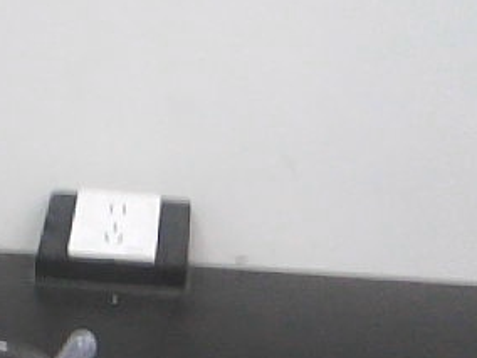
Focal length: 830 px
width of the wall socket at (x=116, y=232): 87 mm
the wall socket at (x=116, y=232) depth from viewpoint: 814 mm
